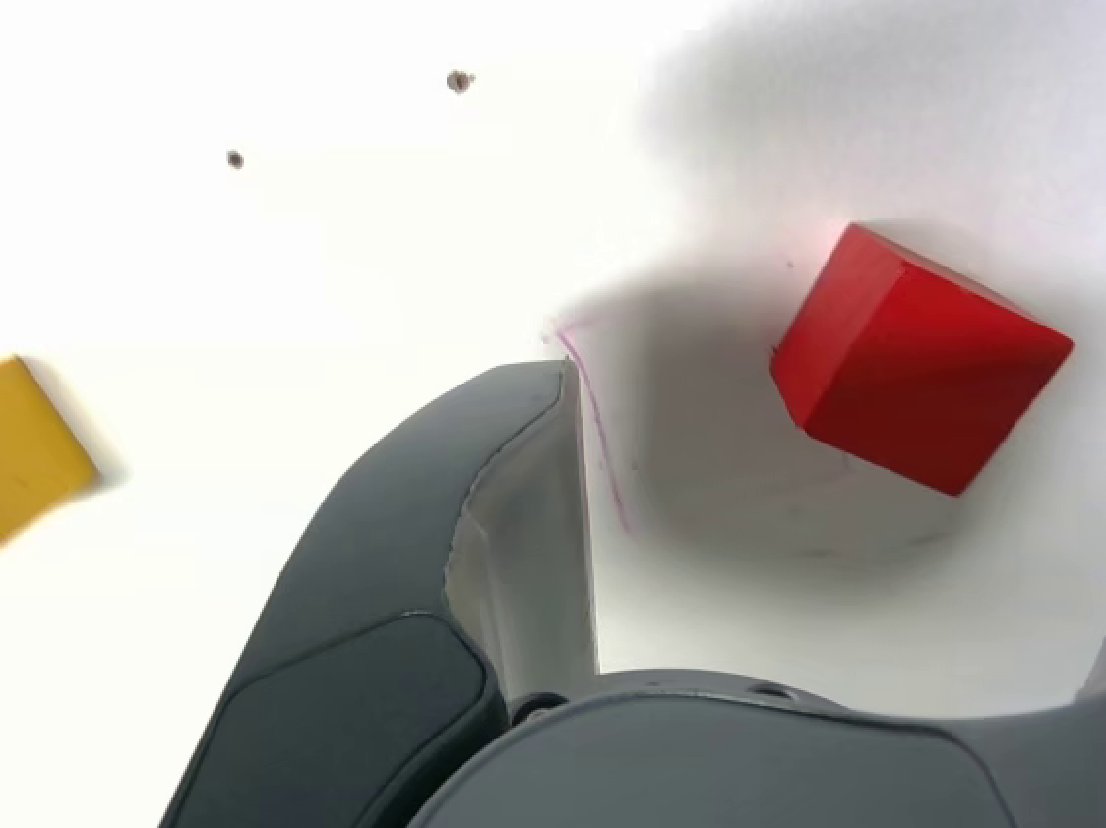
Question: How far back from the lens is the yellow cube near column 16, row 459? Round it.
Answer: 20 cm

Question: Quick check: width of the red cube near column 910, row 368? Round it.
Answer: 5 cm

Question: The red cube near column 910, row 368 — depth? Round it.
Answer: 15 cm

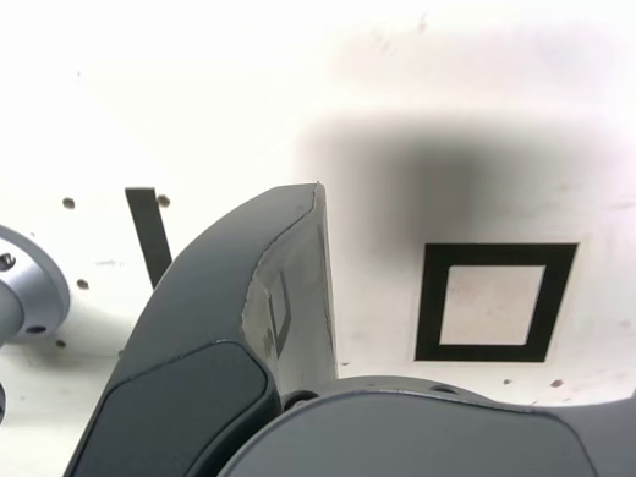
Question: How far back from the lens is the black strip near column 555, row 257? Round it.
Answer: 31 cm

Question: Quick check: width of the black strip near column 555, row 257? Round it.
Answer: 10 cm

